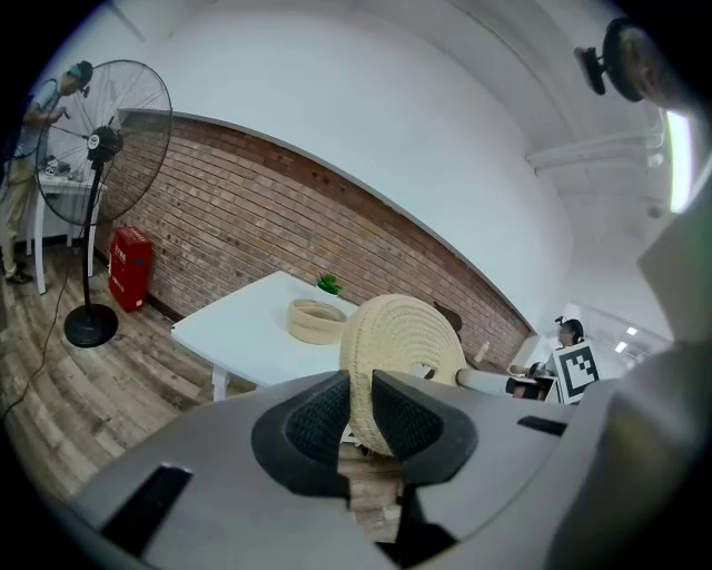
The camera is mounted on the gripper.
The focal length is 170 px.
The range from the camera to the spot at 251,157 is 31.3 in.
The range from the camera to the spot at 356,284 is 44.2 in.
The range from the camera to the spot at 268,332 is 16.8 in.
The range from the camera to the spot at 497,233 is 43.0 in.
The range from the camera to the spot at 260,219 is 35.8 in.
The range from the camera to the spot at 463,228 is 40.5 in.
